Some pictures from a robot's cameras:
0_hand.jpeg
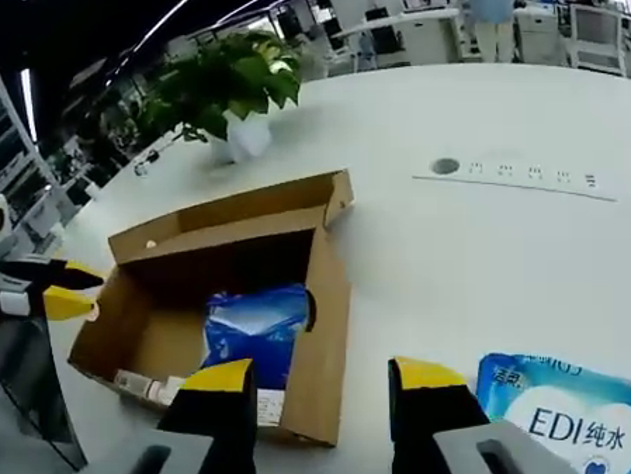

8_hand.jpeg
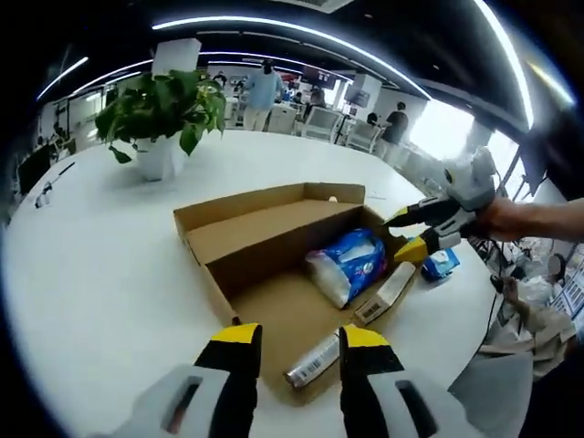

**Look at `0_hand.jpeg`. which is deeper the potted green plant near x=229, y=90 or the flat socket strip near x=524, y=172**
The potted green plant.

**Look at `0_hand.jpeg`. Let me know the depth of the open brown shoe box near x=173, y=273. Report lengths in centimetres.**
31.6 centimeters.

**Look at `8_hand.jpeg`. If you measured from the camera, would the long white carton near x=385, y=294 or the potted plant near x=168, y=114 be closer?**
The long white carton.

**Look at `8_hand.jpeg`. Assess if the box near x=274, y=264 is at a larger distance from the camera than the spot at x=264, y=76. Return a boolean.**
False

